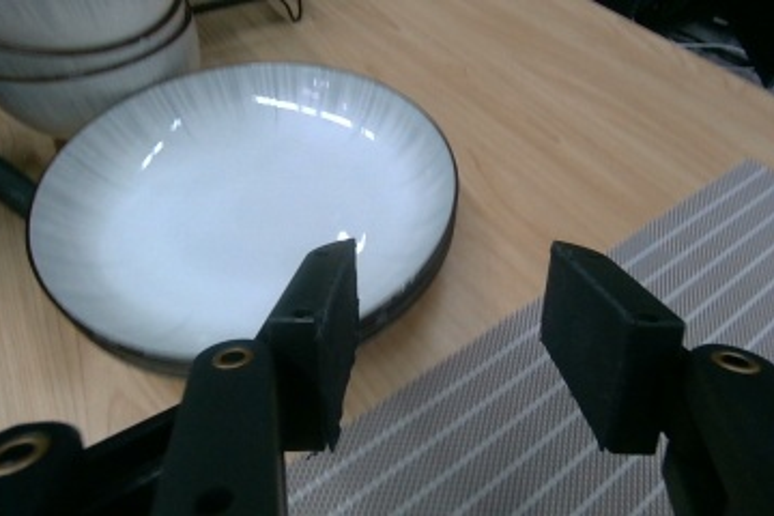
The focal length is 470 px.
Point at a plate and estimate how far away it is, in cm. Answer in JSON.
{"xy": [263, 160], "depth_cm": 26.2}
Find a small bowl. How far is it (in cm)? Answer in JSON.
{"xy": [56, 102], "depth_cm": 22.3}
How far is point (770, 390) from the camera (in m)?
0.062
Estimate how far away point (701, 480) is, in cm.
6.5
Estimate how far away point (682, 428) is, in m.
0.070
